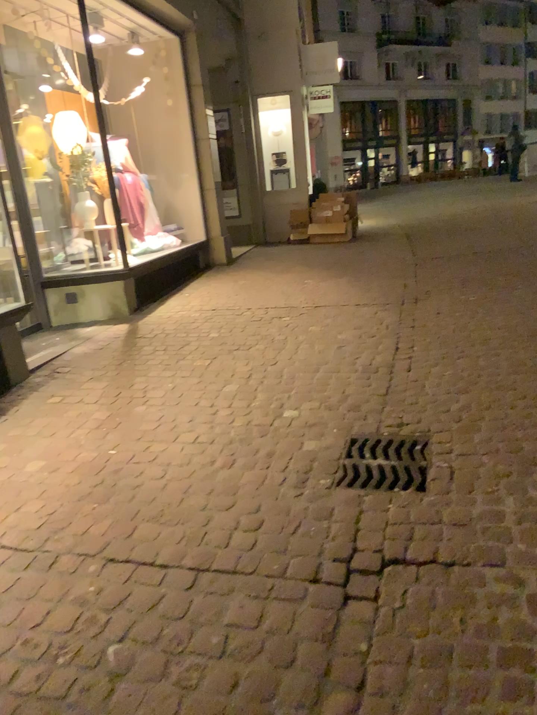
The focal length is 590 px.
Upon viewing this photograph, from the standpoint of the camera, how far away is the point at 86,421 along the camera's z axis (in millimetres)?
3264

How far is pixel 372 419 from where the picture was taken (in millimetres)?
2998

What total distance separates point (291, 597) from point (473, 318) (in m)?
2.99

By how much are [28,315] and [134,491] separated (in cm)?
203

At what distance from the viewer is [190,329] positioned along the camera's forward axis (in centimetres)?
476

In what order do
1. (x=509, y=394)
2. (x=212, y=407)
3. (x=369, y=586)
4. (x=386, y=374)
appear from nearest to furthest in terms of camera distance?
(x=369, y=586)
(x=509, y=394)
(x=212, y=407)
(x=386, y=374)

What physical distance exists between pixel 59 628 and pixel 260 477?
3.29 ft

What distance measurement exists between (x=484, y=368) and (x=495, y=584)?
179 cm

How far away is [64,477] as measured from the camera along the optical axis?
270 centimetres

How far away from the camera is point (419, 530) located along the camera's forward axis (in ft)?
6.83

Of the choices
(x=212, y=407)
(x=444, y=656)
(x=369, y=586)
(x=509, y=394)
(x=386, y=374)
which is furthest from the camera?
(x=386, y=374)

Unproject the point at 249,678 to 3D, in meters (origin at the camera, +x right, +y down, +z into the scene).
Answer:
(-0.05, 0.88, 1.58)

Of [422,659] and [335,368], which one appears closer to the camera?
[422,659]

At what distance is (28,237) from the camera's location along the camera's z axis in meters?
3.91

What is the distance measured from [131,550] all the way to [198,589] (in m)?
0.36

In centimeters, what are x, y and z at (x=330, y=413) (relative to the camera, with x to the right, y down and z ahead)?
(33, 33, 310)

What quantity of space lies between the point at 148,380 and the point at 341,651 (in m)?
2.43

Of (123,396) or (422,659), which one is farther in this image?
(123,396)

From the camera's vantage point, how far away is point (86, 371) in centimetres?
403

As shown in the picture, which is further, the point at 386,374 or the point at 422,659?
the point at 386,374

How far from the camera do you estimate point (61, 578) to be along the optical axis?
2.05 m

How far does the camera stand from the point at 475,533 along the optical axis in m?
2.00

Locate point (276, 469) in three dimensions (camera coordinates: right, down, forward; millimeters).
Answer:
(43, 529, 2615)
